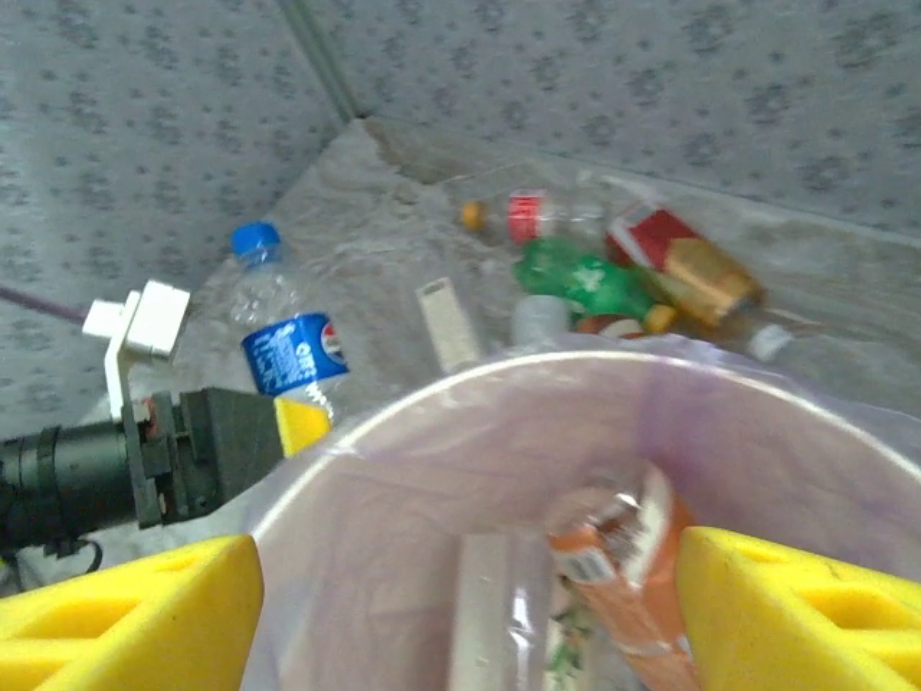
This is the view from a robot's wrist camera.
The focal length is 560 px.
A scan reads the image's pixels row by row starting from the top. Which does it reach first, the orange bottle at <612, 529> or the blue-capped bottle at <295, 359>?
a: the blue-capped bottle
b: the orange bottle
a

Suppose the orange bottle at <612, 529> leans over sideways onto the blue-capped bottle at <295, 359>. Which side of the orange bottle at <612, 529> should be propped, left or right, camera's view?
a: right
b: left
b

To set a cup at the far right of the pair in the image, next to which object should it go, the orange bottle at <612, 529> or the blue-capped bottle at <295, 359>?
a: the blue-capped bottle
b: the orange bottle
b

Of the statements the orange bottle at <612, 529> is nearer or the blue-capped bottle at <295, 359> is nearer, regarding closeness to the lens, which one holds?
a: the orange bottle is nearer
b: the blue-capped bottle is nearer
a

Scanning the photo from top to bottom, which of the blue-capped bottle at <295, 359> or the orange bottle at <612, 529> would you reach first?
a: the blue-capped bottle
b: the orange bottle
a

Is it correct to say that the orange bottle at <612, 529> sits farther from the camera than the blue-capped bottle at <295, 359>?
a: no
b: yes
a

